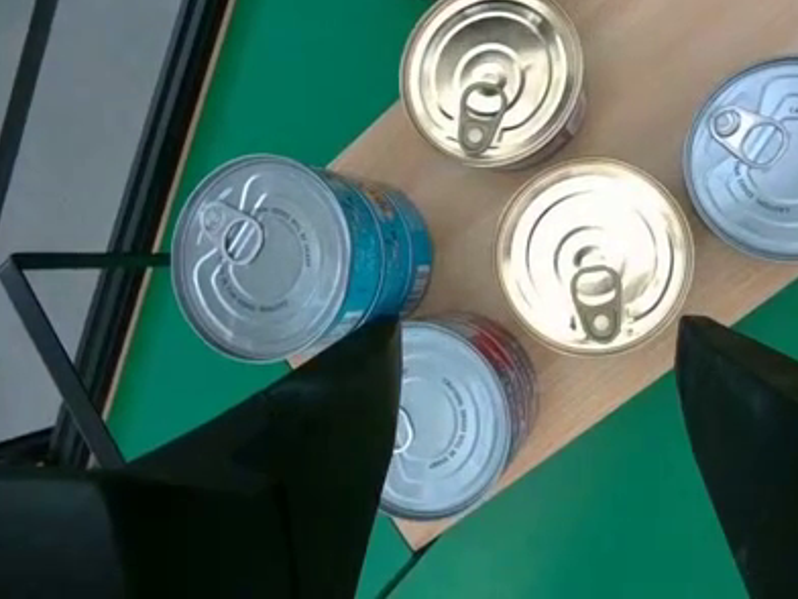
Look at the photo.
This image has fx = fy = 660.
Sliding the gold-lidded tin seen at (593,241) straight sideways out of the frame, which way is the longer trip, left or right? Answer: left
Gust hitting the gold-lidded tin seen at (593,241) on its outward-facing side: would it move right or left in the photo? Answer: left
